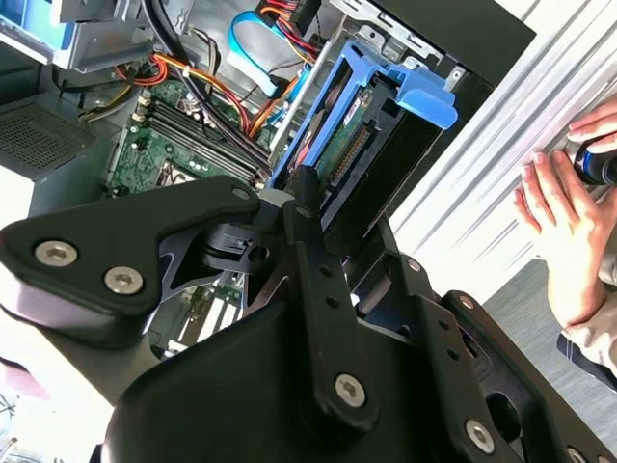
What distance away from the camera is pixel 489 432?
0.07 meters

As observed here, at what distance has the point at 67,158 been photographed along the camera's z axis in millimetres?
354

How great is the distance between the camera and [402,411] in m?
0.07

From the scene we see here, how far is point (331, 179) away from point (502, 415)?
86mm

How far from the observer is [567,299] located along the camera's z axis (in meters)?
0.51

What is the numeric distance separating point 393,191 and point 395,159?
11 mm

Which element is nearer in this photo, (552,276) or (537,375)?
(537,375)

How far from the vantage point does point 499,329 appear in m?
0.11

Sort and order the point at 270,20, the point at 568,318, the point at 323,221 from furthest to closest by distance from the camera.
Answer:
1. the point at 568,318
2. the point at 270,20
3. the point at 323,221

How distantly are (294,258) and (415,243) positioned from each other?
1.421 ft

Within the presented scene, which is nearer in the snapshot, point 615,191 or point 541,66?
point 541,66

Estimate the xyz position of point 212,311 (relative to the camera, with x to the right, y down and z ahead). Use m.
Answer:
(-0.127, 0.110, 0.511)

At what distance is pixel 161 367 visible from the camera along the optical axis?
62 millimetres

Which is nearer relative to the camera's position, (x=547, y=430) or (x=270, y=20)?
(x=547, y=430)

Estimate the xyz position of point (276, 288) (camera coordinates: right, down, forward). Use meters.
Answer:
(-0.008, 0.015, 0.097)

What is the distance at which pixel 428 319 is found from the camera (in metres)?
0.09

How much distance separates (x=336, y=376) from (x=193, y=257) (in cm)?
5.5

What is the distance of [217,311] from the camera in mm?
516

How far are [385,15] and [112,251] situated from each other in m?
0.22

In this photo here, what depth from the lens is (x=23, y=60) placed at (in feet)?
1.25

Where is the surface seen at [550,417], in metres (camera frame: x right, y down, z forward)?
(0.054, 0.041, 0.083)

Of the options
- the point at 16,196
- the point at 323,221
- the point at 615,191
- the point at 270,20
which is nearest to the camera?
the point at 323,221

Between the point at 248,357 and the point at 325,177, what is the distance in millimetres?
84
